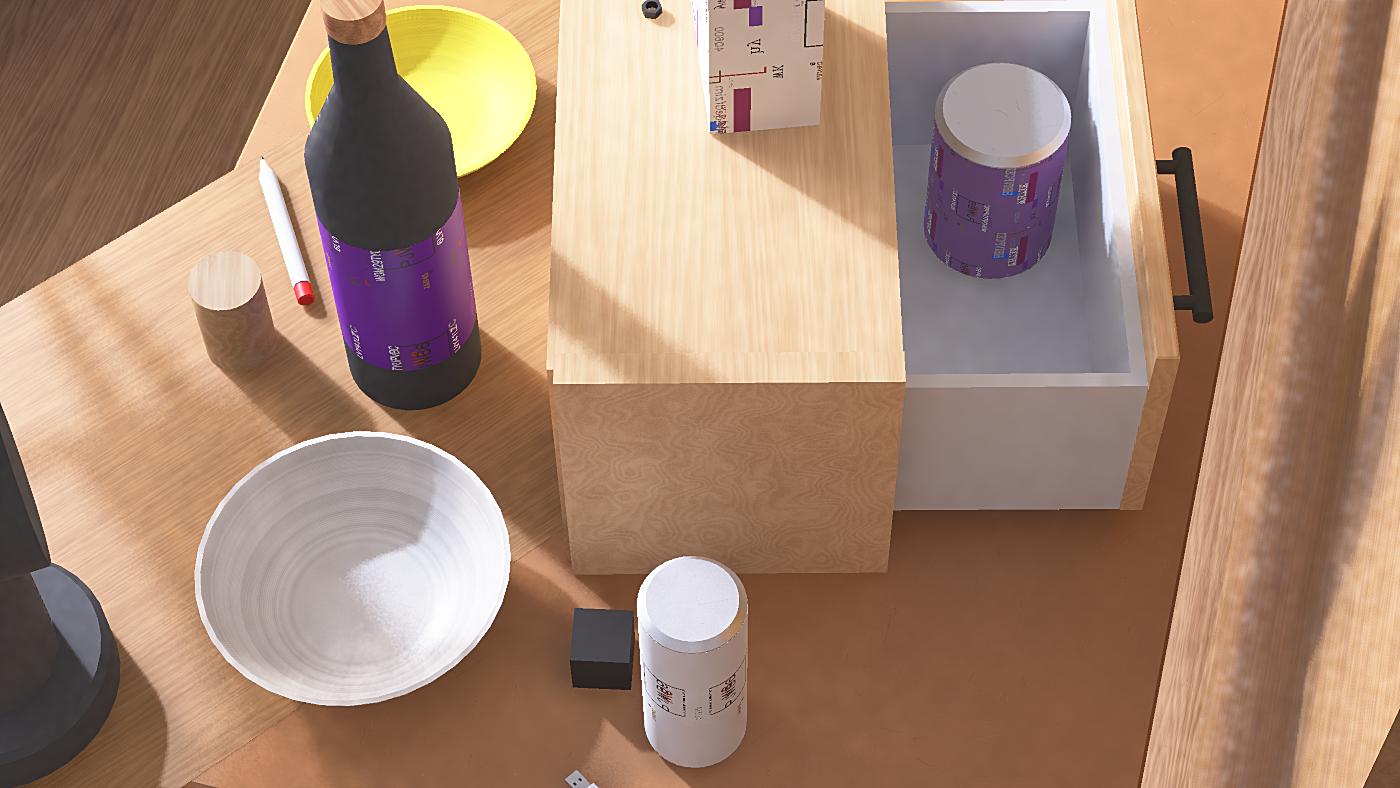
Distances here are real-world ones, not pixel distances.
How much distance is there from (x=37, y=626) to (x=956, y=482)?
480 millimetres

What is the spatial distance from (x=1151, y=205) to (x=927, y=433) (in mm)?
163

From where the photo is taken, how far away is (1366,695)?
1.055 m

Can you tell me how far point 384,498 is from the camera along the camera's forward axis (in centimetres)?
142.5

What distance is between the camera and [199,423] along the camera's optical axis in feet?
4.827

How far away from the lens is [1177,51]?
63.57 inches

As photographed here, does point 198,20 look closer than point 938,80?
No

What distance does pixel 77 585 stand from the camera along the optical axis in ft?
4.509

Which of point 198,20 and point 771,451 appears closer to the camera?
point 771,451

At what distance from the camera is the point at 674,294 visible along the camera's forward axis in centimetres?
129.0

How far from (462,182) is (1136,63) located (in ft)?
1.357

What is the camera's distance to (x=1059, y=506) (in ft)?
4.630

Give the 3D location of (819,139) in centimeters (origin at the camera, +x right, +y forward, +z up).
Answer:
(6.1, 134.3, 13.0)

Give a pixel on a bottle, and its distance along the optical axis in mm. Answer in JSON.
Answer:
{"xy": [391, 221], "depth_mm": 1330}

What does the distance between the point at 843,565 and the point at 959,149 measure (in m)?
0.232

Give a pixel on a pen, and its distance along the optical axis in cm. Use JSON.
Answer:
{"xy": [285, 234], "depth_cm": 153.1}

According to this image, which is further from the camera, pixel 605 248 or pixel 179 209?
pixel 179 209

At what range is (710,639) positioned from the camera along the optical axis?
124.1 centimetres

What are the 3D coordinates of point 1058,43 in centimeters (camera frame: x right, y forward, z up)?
(20.2, 147.5, 19.7)
